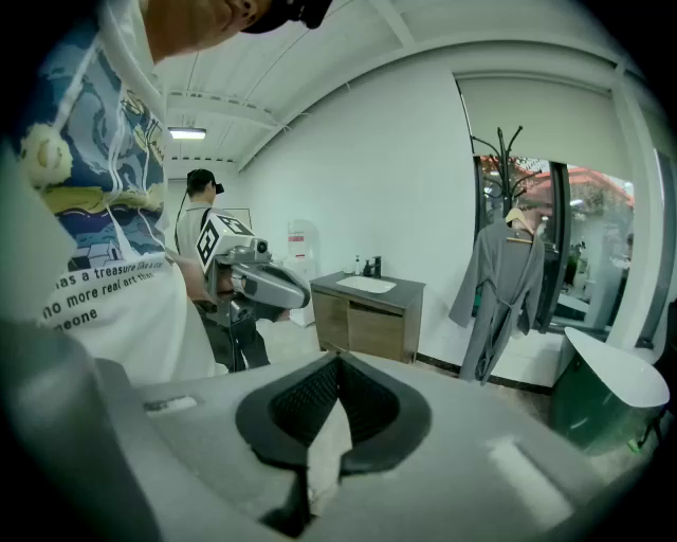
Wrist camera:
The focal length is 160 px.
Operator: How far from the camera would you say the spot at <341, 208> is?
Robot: About 144.3 centimeters
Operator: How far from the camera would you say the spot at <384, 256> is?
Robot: About 126.9 centimeters
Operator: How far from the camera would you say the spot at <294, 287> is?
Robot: About 18.4 centimeters
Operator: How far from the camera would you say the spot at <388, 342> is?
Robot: About 88.5 centimeters
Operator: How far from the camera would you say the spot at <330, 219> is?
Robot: About 155.2 centimeters
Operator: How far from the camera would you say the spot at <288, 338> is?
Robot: About 164.0 centimeters
